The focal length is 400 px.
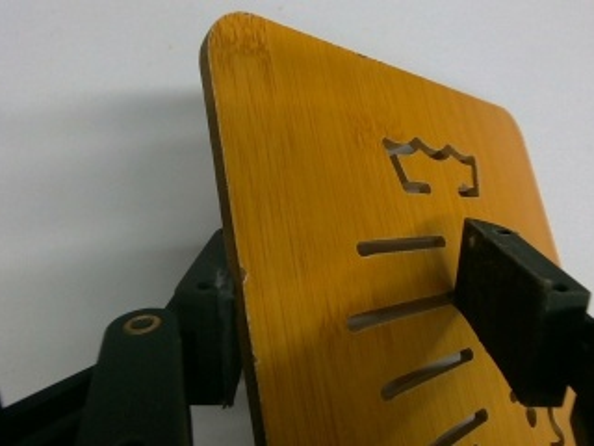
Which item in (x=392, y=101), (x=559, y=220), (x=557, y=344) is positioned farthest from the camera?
(x=559, y=220)

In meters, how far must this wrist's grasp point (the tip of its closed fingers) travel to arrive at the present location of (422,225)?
0.021

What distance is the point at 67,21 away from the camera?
0.490 feet

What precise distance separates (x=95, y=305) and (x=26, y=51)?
9.1 cm

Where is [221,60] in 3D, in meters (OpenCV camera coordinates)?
(-0.015, -0.032, 0.081)

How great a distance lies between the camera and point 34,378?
12.3 cm

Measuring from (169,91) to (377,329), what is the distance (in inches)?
4.49

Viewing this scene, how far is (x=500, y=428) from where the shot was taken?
94 mm

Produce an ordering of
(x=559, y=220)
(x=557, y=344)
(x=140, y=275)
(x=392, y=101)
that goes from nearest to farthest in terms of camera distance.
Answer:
(x=557, y=344) → (x=392, y=101) → (x=140, y=275) → (x=559, y=220)

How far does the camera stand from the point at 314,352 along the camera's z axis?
0.075m

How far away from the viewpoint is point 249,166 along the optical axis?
79mm

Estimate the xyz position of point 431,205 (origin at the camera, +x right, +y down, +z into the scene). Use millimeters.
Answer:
(36, -5, 104)

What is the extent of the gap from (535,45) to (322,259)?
0.172m

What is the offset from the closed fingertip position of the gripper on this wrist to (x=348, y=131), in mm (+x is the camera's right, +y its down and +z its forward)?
(-6, -29, -19)

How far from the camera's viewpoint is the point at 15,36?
14.5 centimetres

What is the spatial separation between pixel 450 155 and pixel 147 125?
0.337 feet

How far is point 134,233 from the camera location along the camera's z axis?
0.136m

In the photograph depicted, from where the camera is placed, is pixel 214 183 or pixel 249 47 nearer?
pixel 249 47

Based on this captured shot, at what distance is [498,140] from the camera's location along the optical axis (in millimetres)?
148

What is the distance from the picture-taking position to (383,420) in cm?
7.9

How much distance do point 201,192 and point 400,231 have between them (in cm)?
7.6

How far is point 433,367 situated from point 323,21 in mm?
141

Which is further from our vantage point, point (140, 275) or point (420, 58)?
point (420, 58)

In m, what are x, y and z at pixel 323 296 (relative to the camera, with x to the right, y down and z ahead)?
(0.005, 0.015, 0.080)

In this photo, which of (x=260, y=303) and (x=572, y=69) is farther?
(x=572, y=69)

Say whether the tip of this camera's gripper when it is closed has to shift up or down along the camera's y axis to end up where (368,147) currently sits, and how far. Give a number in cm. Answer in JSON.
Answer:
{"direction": "up", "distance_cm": 2.5}

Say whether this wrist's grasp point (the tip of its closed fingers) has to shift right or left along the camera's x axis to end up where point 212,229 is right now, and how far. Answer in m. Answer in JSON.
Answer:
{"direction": "left", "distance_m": 0.046}
